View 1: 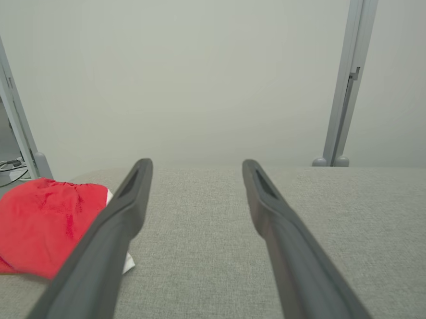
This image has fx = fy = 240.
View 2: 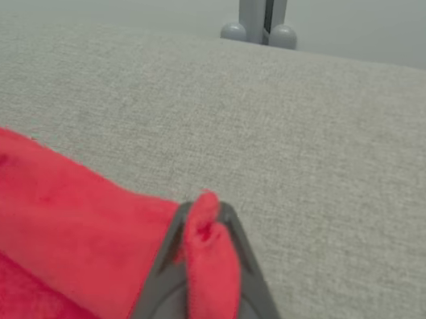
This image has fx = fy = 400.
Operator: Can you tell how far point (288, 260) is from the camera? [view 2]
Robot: 0.143 m.
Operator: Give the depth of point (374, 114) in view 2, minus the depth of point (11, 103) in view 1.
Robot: -0.620 m.
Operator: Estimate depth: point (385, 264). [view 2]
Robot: 0.143 m.
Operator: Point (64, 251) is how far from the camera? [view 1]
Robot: 0.231 m.
